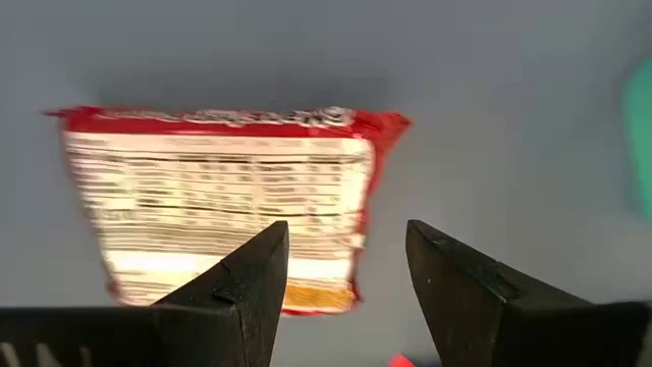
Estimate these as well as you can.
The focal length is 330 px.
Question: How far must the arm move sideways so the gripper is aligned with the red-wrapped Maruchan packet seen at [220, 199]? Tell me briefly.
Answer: Just about 0.052m left.

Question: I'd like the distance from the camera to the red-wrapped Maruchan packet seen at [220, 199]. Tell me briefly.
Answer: Approximately 0.134m.

